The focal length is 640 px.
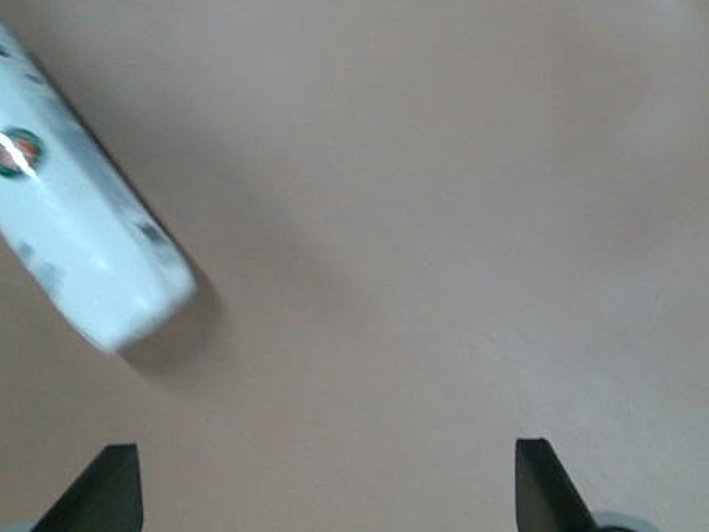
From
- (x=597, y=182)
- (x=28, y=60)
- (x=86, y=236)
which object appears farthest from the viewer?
(x=597, y=182)

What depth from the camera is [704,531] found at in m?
0.422

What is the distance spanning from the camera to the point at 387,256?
0.426 meters

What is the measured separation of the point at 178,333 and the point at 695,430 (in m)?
0.348

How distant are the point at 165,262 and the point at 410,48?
0.213 metres

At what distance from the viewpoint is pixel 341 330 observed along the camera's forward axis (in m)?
0.427

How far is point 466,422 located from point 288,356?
125 mm

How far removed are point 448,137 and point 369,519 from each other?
0.844 ft

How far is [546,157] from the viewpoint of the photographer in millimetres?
422

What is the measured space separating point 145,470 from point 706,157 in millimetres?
429

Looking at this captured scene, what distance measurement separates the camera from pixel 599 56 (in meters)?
0.419

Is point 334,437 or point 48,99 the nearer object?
point 48,99

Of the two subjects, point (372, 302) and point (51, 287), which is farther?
point (372, 302)

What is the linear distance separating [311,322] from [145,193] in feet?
0.462

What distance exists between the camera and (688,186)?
16.50 inches

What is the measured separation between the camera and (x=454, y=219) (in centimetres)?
42.4

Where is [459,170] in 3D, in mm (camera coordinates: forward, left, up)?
(423, -71, 64)

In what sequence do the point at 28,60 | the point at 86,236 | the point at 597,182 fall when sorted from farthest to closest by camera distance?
the point at 597,182, the point at 28,60, the point at 86,236

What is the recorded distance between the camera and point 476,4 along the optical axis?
1.378 ft

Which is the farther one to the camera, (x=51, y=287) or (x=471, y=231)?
(x=471, y=231)

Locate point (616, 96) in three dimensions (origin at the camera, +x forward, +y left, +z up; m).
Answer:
(0.419, -0.178, 0.115)

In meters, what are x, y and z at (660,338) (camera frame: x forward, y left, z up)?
(0.421, -0.204, -0.048)

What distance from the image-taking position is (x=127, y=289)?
0.359m
